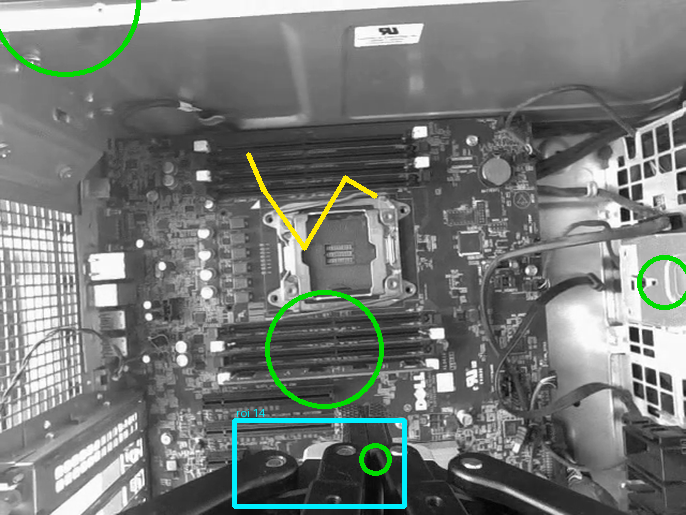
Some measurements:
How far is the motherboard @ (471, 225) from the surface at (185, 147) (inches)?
approx. 8 in
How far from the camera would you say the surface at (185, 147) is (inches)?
approx. 12 in
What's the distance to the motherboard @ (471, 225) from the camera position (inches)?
approx. 12 in
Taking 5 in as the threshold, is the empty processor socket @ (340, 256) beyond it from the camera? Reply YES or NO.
YES
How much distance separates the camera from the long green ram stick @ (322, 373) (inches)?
approx. 11 in
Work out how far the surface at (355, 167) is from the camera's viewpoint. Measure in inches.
approx. 12 in
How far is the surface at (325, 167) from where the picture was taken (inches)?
approx. 12 in
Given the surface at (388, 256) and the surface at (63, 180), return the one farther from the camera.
the surface at (388, 256)
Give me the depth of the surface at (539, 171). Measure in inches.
approx. 12 in
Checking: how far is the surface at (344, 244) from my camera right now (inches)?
approx. 12 in
